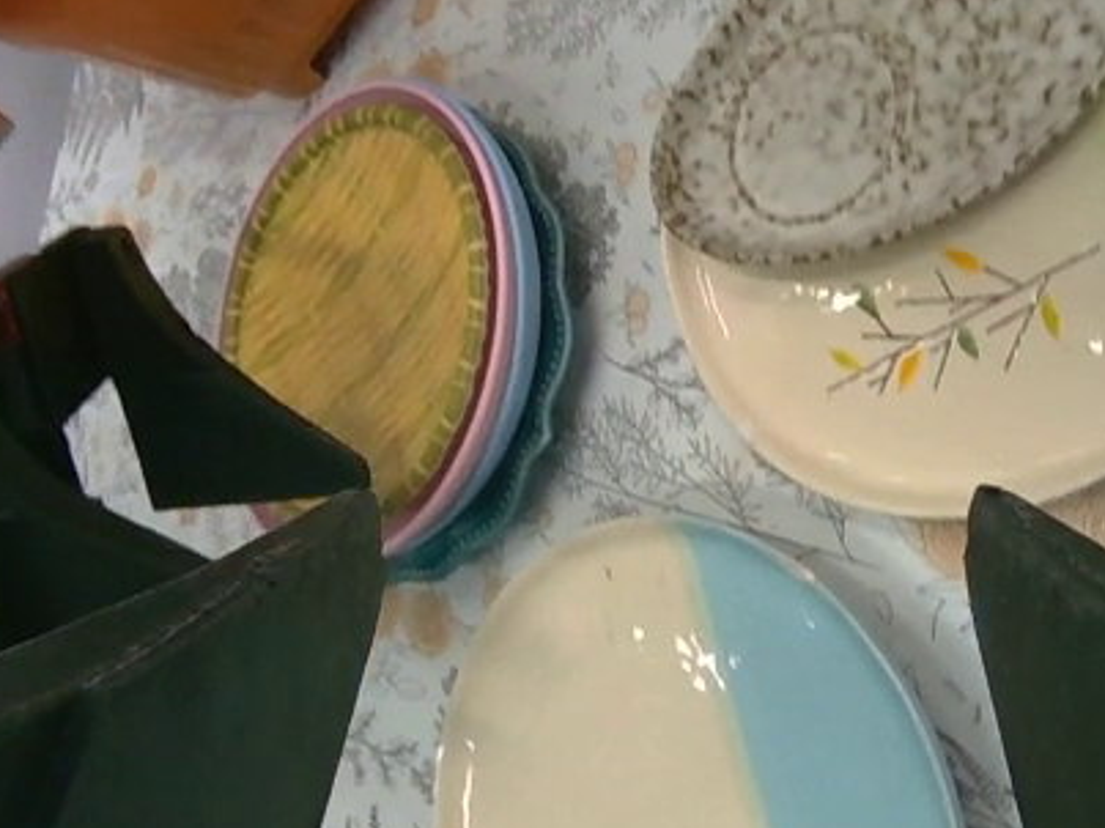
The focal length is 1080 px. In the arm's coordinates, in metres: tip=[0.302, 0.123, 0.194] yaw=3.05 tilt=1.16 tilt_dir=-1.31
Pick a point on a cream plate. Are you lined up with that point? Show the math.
Cream plate: at (1026, 346)
Spot straight below the gripper: (1102, 531)
Gap right in the image ≈ -0.015 m
Gap up in the image ≈ 0.053 m
Image right, in the arm's axes = (cos(yaw), sin(yaw)) = (cos(3.05), sin(3.05)) = (-0.996, 0.091)
Image up, in the arm's axes = (-sin(yaw), cos(yaw)) = (-0.091, -0.996)
Move = gap right × image right + gap up × image up = -0.015 × (-0.996, 0.091) + 0.053 × (-0.091, -0.996) = (0.010, -0.054) m
New position = tip + move = (0.302, 0.123) + (0.010, -0.054) = (0.312, 0.069) m
Length of the move = √(0.010² + (-0.054)²) = 0.055 m
Lined up (within 0.02 m)? 0.055 ≥ 0.02, so no
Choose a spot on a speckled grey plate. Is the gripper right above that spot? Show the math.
Speckled grey plate: at (947, 20)
Spot straight below the gripper: (1102, 531)
Gap right in the image ≈ -0.031 m
Gap up in the image ≈ 0.154 m
Image right, in the arm's axes = (cos(yaw), sin(yaw)) = (cos(3.05), sin(3.05)) = (-0.996, 0.091)
Image up, in the arm's axes = (-sin(yaw), cos(yaw)) = (-0.091, -0.996)
Move = gap right × image right + gap up × image up = -0.031 × (-0.996, 0.091) + 0.154 × (-0.091, -0.996) = (0.017, -0.156) m
New position = tip + move = (0.302, 0.123) + (0.017, -0.156) = (0.319, -0.033) m
Length of the move = √(0.017² + (-0.156)²) = 0.157 m
Lined up (within 0.02 m)? 0.157 ≥ 0.02, so no
